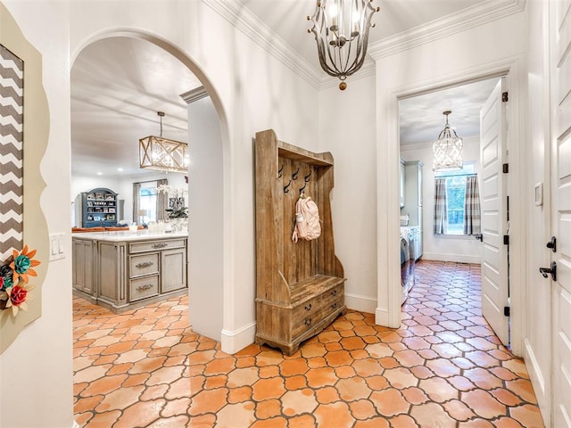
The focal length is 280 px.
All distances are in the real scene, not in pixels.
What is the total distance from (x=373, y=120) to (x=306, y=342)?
2424 millimetres

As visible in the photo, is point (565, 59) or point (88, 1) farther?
point (88, 1)

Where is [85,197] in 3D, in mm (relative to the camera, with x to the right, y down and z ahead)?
(-7345, -605, 10117)

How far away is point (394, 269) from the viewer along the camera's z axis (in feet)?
9.01

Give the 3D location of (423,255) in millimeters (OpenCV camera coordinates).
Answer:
(3306, 995, 6617)

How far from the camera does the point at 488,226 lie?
2.77 m

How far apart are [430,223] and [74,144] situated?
8419mm

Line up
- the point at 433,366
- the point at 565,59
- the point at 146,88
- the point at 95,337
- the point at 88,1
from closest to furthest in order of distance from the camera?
the point at 565,59
the point at 88,1
the point at 433,366
the point at 95,337
the point at 146,88

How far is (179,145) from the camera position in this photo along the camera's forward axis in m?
4.26

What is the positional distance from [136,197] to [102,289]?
8344mm

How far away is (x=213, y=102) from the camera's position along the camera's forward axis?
222 centimetres

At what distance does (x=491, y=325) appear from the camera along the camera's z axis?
2.70 m

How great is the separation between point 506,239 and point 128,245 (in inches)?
155

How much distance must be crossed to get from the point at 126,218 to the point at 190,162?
10.2m

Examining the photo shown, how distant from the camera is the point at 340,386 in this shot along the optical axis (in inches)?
71.9

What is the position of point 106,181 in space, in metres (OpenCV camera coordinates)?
(-7.10, -1.29, 10.95)

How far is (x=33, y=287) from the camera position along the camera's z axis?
3.59 ft

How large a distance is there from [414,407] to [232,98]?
2.52 meters

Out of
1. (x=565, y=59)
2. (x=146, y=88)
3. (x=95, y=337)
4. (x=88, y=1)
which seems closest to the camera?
(x=565, y=59)

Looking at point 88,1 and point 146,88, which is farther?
point 146,88

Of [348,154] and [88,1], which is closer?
[88,1]

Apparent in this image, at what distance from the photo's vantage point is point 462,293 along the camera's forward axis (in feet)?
12.8

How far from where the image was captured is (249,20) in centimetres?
241
